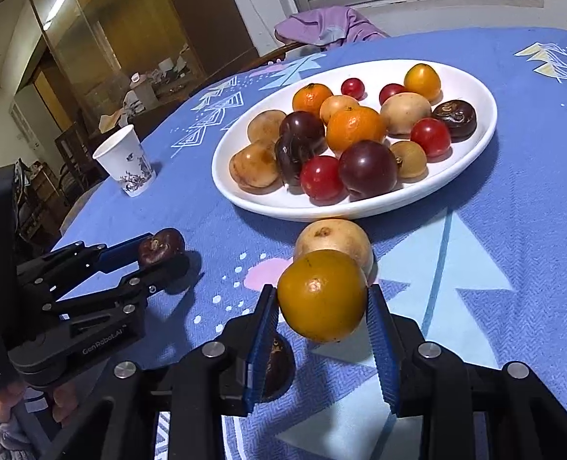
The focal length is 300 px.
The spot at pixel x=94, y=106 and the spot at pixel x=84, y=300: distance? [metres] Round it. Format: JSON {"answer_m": 2.01}
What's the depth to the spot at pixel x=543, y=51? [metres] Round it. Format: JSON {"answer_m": 0.24}
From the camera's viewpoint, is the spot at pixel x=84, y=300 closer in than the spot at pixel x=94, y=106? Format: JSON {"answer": true}
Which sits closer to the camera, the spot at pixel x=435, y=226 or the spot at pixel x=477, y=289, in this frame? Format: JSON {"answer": "spot at pixel x=477, y=289"}
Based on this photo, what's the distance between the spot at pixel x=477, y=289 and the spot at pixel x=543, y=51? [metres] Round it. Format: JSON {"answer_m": 0.39}
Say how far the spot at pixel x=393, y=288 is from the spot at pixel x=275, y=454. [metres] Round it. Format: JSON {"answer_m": 0.11}
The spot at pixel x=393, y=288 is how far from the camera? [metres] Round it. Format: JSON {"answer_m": 0.16}
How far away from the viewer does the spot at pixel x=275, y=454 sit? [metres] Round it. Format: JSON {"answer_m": 0.12}
